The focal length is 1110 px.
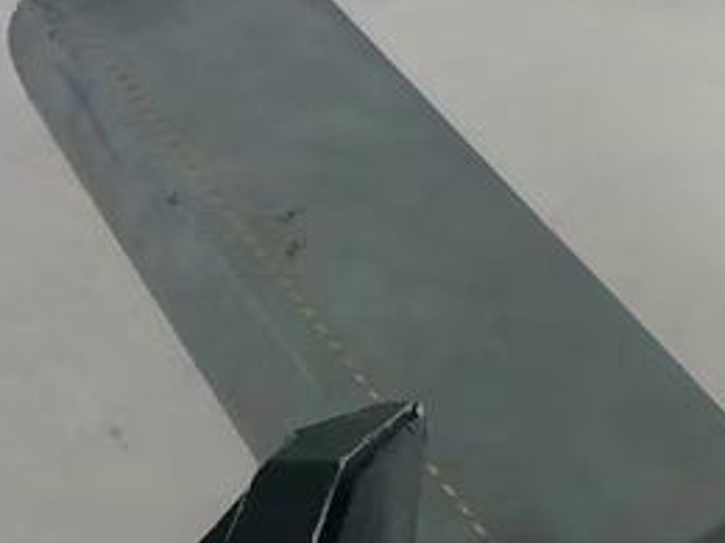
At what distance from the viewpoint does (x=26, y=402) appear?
0.17m

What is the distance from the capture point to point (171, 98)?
18.1 centimetres

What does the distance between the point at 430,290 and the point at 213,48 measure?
2.47 inches

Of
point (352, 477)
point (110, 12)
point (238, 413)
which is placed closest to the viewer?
point (352, 477)

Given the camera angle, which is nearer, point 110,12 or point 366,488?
point 366,488

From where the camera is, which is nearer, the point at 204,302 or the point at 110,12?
the point at 204,302

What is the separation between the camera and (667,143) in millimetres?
221

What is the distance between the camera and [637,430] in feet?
0.46

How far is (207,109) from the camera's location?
18.0 cm

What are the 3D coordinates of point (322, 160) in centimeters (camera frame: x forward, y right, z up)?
(17.3, -0.6, 1.7)

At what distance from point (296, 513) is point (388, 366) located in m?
0.07

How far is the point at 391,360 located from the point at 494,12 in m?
0.13

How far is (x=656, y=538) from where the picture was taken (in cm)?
12.6

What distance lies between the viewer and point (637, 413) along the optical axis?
0.14 metres

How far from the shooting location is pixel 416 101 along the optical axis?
18.5cm

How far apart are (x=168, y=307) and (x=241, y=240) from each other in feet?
0.08

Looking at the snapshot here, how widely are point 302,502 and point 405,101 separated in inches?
4.58

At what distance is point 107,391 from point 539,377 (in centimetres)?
7.0

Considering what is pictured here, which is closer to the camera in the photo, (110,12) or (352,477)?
(352,477)

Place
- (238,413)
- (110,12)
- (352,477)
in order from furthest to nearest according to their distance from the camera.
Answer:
(110,12) → (238,413) → (352,477)

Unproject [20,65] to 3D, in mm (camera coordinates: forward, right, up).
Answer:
(210, -60, 37)

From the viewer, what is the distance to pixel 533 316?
153mm

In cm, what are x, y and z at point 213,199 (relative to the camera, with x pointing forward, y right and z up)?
(16.5, -2.1, 1.0)
